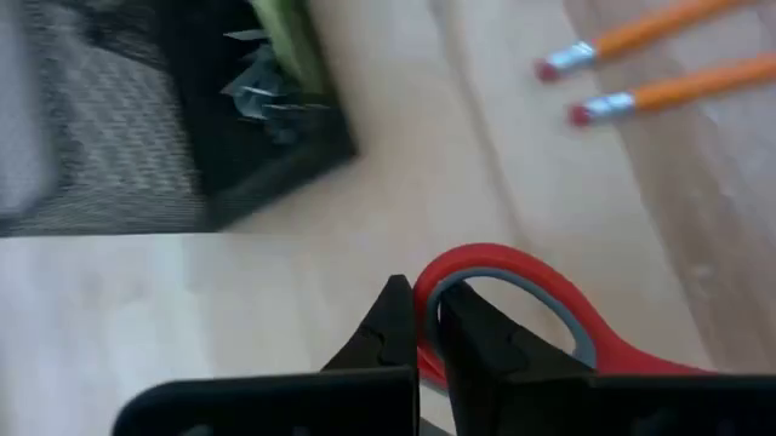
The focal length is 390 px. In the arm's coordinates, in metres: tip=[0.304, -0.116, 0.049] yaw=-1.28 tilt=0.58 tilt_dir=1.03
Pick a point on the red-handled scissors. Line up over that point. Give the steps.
Red-handled scissors: pixel (497, 260)
Spot straight below the gripper: (476, 274)
Gap right in the image ≈ 0.018 m
Gap up in the image ≈ 0.009 m
Image right, in the arm's axes = (cos(yaw), sin(yaw)) = (cos(-1.28), sin(-1.28)) = (0.287, -0.958)
Image up, in the arm's axes = (-sin(yaw), cos(yaw)) = (0.958, 0.287)
Move = gap right × image right + gap up × image up = 0.018 × (0.287, -0.958) + 0.009 × (0.958, 0.287) = (0.014, -0.015) m
New position = tip + move = (0.304, -0.116) + (0.014, -0.015) = (0.318, -0.131) m
Length of the move = √(0.014² + (-0.015)²) = 0.021 m
Lined up to begin with (within 0.02 m)? 0.021 ≥ 0.02, so no
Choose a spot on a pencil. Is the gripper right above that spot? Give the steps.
Pencil: pixel (669, 92)
Spot straight below the gripper: (476, 274)
Gap right in the image ≈ 0.071 m
Gap up in the image ≈ 0.065 m
Image right, in the arm's axes = (cos(yaw), sin(yaw)) = (cos(-1.28), sin(-1.28)) = (0.287, -0.958)
Image up, in the arm's axes = (-sin(yaw), cos(yaw)) = (0.958, 0.287)
Move = gap right × image right + gap up × image up = 0.071 × (0.287, -0.958) + 0.065 × (0.958, 0.287) = (0.083, -0.049) m
New position = tip + move = (0.304, -0.116) + (0.083, -0.049) = (0.387, -0.165) m
Length of the move = √(0.083² + (-0.049)²) = 0.096 m
Lined up (within 0.02 m)? 0.096 ≥ 0.02, so no
